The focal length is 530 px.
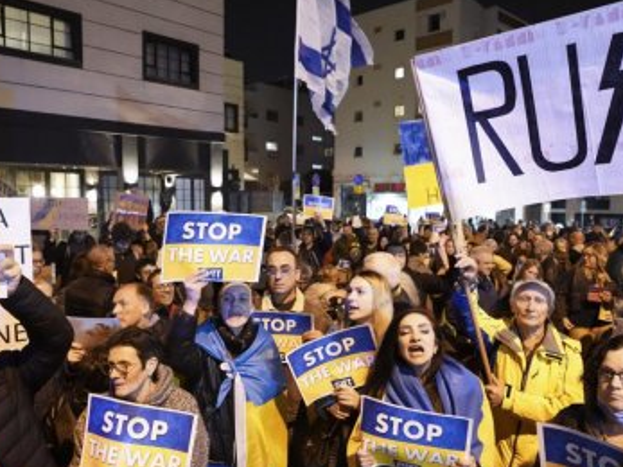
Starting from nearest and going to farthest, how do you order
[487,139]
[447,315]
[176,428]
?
[176,428]
[487,139]
[447,315]

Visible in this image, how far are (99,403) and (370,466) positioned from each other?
138 cm

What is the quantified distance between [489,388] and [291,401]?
1.45 meters

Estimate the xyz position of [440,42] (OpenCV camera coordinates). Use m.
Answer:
(11.19, -16.49, 46.64)

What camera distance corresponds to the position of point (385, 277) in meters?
4.30

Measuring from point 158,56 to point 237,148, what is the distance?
1642cm

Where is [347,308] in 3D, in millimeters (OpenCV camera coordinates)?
(257, 535, 3800)

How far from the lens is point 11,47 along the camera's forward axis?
15.9 m

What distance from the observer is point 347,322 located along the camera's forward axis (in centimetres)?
394

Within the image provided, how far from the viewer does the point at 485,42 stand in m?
3.23

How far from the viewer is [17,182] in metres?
16.5

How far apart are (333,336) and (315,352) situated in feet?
0.48

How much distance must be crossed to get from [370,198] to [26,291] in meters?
48.0

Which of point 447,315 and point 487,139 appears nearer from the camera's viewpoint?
point 487,139

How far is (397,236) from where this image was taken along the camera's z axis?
45.6ft

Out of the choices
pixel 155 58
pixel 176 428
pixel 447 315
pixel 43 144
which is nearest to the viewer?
pixel 176 428

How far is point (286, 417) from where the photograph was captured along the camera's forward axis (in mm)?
4015

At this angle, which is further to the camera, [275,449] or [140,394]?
[275,449]

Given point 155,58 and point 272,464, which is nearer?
point 272,464

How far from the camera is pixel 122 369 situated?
2676 millimetres

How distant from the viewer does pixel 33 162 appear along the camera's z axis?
635 inches

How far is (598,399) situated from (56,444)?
3.24 m

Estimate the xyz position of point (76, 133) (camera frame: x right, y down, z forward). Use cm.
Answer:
(-749, -316, 1715)
